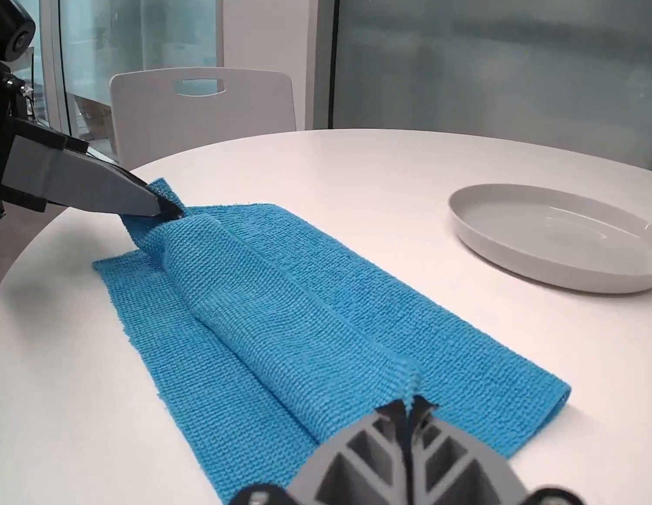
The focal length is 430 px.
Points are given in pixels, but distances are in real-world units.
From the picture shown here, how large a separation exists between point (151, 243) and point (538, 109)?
913 mm

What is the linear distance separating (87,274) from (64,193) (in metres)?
0.055

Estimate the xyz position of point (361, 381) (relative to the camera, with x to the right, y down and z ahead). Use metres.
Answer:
(0.011, 0.044, 0.144)

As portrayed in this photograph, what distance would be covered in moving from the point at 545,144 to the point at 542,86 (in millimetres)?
124

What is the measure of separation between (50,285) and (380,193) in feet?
0.908

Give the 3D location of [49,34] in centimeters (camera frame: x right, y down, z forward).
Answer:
(-231.8, -181.0, 344.9)

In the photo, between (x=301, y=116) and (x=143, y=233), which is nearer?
(x=143, y=233)

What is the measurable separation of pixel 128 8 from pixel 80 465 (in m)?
2.726

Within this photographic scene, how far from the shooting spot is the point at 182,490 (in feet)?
0.423

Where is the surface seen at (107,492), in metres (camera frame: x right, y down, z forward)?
(-0.071, 0.074, 0.127)

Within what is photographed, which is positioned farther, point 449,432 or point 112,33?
point 112,33

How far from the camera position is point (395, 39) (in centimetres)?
111.2

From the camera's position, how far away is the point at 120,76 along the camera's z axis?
0.905 metres

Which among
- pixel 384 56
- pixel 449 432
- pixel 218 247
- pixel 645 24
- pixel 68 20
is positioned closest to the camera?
pixel 449 432

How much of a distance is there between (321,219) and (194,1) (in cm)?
181.4

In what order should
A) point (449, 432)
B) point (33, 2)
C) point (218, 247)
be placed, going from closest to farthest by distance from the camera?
point (449, 432) < point (218, 247) < point (33, 2)

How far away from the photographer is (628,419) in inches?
5.88

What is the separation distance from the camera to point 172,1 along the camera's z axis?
190.7cm

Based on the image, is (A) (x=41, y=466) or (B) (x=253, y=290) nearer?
(A) (x=41, y=466)

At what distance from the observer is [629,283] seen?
0.229 meters

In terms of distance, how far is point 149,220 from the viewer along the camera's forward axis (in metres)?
0.246

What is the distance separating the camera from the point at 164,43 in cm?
206.5

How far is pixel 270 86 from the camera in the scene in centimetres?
110.9
